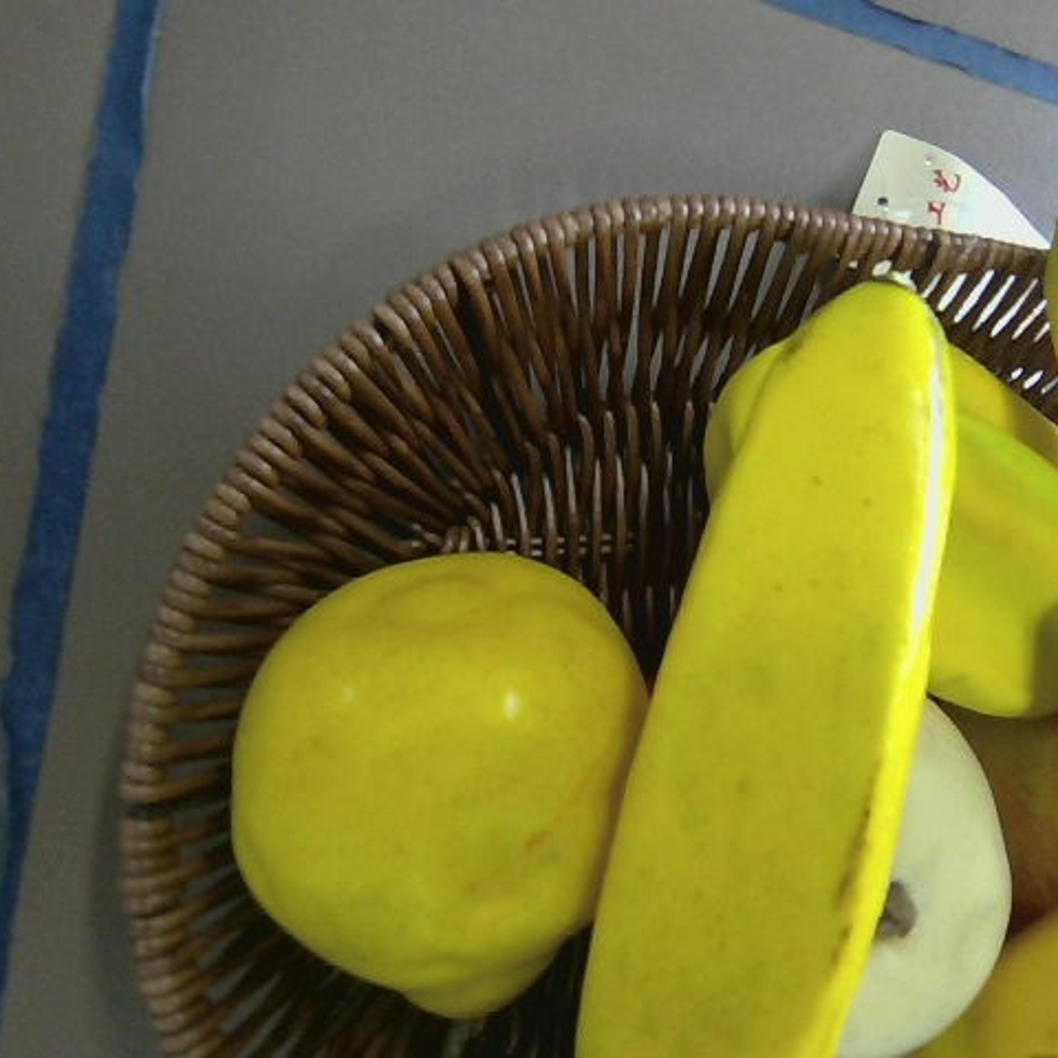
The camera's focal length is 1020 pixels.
1. How much is the width of the round yellow lemon-like fruit @ 441,717 (inches)? Leave out the unit.
2.4
2. Range to the round yellow lemon-like fruit @ 441,717 (inches)? Leave out the unit.
5.9
